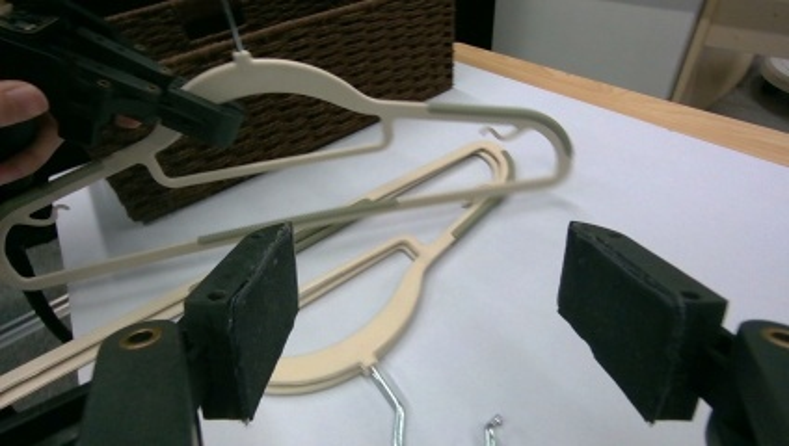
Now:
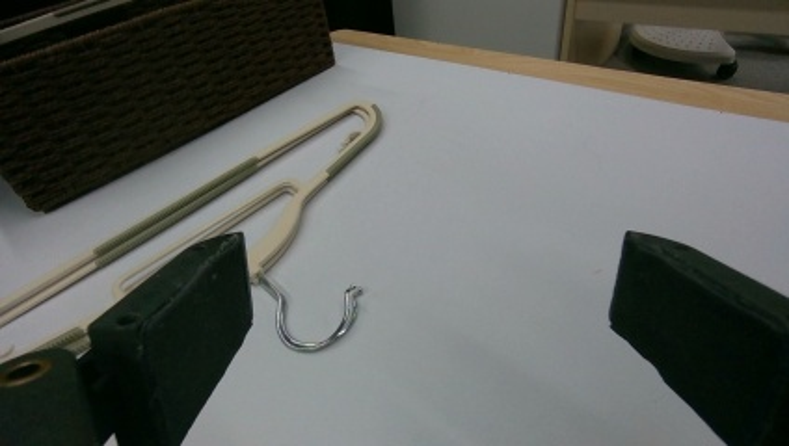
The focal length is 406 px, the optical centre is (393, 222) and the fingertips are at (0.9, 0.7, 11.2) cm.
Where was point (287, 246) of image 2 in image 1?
[404, 329]
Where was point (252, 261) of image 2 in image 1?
[365, 346]
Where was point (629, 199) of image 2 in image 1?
out of view
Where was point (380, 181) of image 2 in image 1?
[515, 257]
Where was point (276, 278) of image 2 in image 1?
[392, 373]
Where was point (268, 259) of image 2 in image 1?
[384, 346]
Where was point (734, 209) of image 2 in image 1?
out of view
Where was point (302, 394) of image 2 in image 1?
out of view
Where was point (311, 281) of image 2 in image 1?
[436, 389]
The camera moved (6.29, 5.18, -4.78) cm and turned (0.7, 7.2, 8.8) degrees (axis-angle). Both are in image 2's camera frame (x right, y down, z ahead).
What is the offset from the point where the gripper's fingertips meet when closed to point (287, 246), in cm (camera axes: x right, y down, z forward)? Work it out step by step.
Same point in image 1: (404, 329)
Lens distortion: small
Corrected for the turn = (404, 329) rotated by (-0.7, -7.2, -8.8) degrees = (370, 335)
Shift in y = 335 - 246 = 89 px
Pixels from centre = 335 - 222 = 113 px
Depth = (focal length * move down - pixels from centre * move ahead) / shift = (406 * 5.18 - 113 * (-4.78)) / 89 = (2103.08 - (-540.14)) / 89 = 2643.22 / 89 = 29.7 cm
Right of the camera = (x - centre x) * depth / focal length = (287 - 393) * 29.7 / 406 = -7.8 cm
Down from the camera = (y - centre y) * depth / focal length = (246 - 222) * 29.7 / 406 = 1.8 cm
Offset = (right, down, depth) - fingertips = (-7.8, 1.8, 29.7) - (0.9, 0.7, 11.2) = (-8.7, 1.1, 18.5) cm
Between the fingers? no
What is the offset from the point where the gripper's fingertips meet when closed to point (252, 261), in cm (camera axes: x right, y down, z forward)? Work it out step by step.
Same point in image 1: (365, 346)
Lens distortion: small
Corrected for the turn = (365, 346) rotated by (-0.7, -7.2, -8.8) degrees = (333, 360)
Shift in y = 360 - 261 = 99 px
Pixels from centre = 360 - 222 = 138 px
Depth = (focal length * move down - pixels from centre * move ahead) / shift = (406 * 5.18 - 138 * (-4.78)) / 99 = (2103.08 - (-659.64)) / 99 = 2762.72 / 99 = 27.9 cm
Right of the camera = (x - centre x) * depth / focal length = (252 - 393) * 27.9 / 406 = -9.7 cm
Down from the camera = (y - centre y) * depth / focal length = (261 - 222) * 27.9 / 406 = 2.7 cm
Offset = (right, down, depth) - fingertips = (-9.7, 2.7, 27.9) - (0.9, 0.7, 11.2) = (-10.6, 2.0, 16.7) cm
Between the fingers? no
